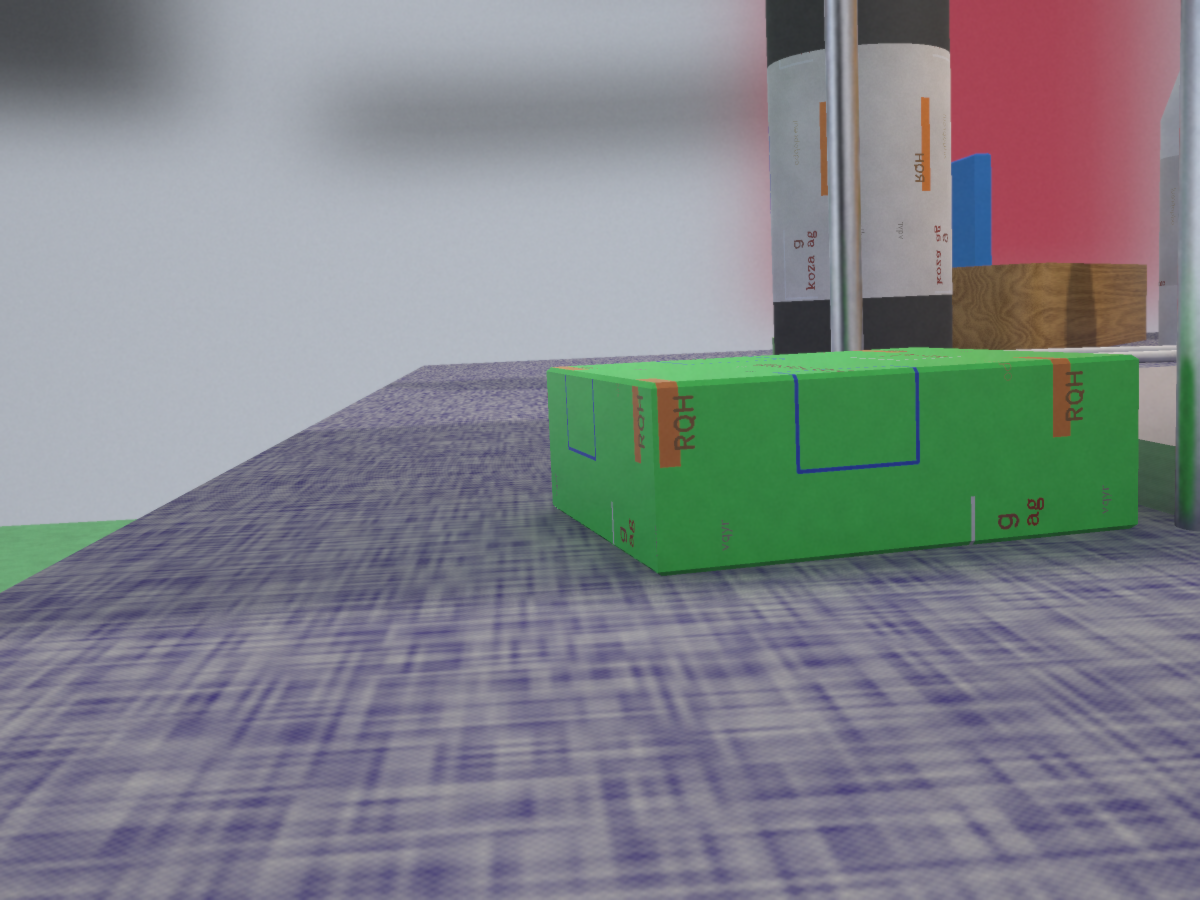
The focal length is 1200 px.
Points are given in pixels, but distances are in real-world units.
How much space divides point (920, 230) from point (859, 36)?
0.09 m

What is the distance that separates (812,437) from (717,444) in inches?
0.59

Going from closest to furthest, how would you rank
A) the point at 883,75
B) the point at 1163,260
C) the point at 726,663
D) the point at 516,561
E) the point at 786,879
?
the point at 786,879 < the point at 726,663 < the point at 516,561 < the point at 883,75 < the point at 1163,260

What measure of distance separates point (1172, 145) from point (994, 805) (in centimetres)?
71.4

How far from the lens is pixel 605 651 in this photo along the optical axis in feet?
0.46

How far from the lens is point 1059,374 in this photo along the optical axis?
18.9 centimetres

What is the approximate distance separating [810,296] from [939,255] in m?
0.06

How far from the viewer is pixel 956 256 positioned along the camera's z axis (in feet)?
7.53

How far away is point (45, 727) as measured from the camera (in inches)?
4.73

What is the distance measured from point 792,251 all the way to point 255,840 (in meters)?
0.52

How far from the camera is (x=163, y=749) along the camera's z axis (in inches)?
4.43

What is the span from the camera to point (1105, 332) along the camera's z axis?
2.711 ft

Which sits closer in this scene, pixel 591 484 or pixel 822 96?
pixel 591 484

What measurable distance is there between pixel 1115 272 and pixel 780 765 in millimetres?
828

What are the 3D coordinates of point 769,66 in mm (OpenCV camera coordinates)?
(83, -188, 590)

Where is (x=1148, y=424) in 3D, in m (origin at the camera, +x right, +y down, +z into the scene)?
(0.109, -0.005, 0.240)

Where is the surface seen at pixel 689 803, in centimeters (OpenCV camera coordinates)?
(0.7, 2.8, 9.5)

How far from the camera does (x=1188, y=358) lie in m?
0.19

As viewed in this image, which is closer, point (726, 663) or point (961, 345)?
point (726, 663)

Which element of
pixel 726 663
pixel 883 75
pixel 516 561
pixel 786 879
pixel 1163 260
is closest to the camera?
pixel 786 879

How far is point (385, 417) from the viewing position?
489 mm

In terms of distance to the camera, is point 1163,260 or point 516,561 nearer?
point 516,561

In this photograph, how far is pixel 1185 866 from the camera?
0.267ft
